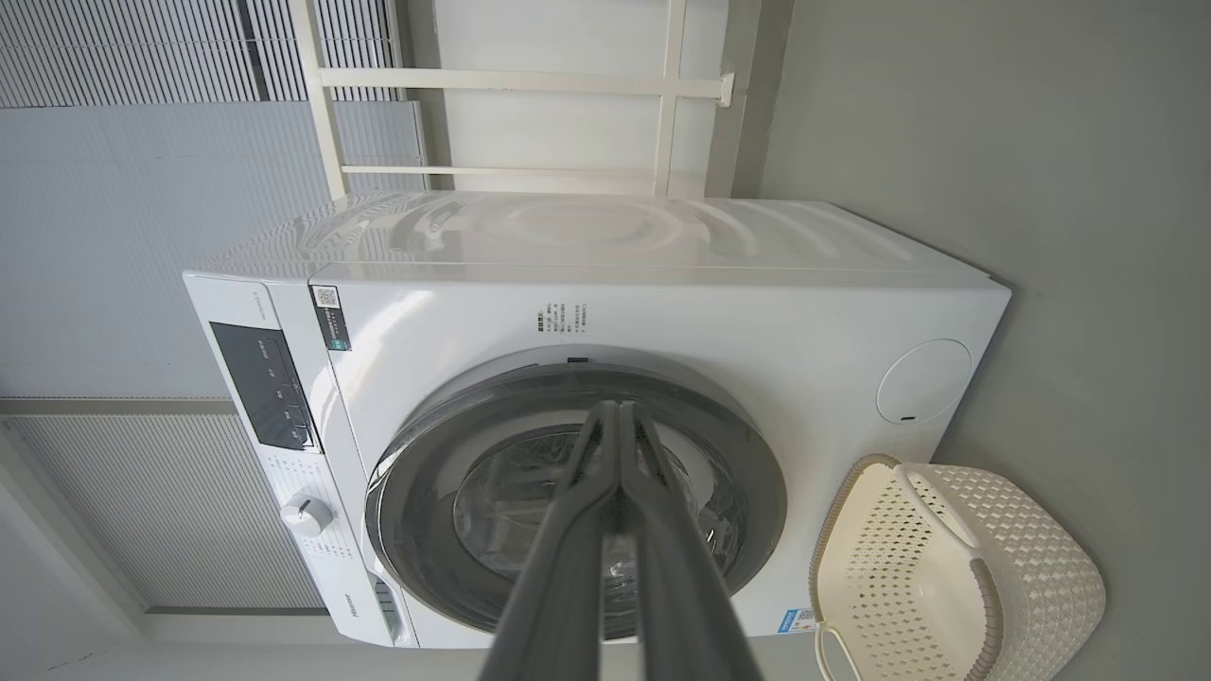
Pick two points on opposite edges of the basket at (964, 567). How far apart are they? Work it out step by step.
True size ≈ 28.7 cm
Edge pixels: (812, 567), (1096, 567)
Size in pixels = 1096 - 812 = 284 px
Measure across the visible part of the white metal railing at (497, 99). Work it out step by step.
True size ≈ 84.5 cm
Edge pixels: (308, 99), (730, 99)
Size in pixels = 730 - 308 = 422 px
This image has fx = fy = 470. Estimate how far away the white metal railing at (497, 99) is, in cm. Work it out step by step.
Distance = focal length * true size / size in pixels = 470 * 84.5 / 422 = 94.1 cm
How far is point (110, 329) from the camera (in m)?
1.212
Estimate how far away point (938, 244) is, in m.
0.527
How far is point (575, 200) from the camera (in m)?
0.659
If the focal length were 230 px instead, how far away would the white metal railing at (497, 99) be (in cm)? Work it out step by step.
Distance = focal length * true size / size in pixels = 230 * 84.5 / 422 = 46.1 cm
